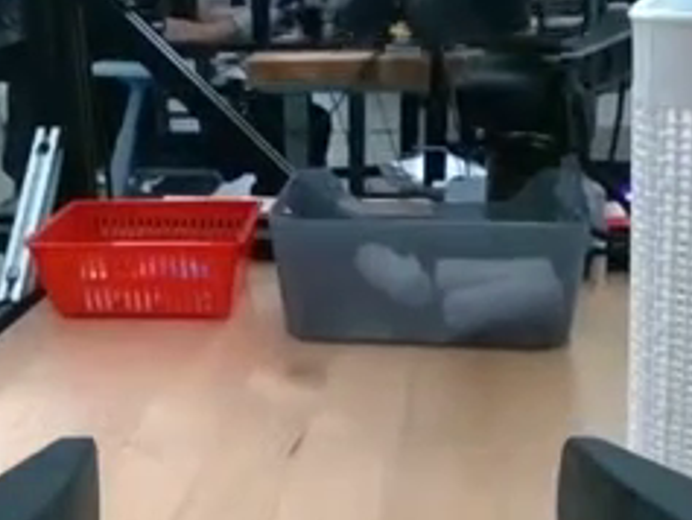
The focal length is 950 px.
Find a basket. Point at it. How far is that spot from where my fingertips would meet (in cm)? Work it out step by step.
Where the fingertips would meet: pixel (345, 484), depth ≈ 10.9 cm
Basket: pixel (135, 255), depth ≈ 62.1 cm
Forward = object depth − fingertip depth = 62.1 − 10.9 = 51.2 cm
Right of the fingertips ≈ -8.8 cm
Down from the fingertips ≈ -6.2 cm
Total distance = √(forward² + right² + down²) = √(51.2² + (-8.8)² + (-6.2)²) = 52.3 cm
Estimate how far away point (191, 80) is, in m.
0.709
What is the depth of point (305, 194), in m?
0.648
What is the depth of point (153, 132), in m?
0.813
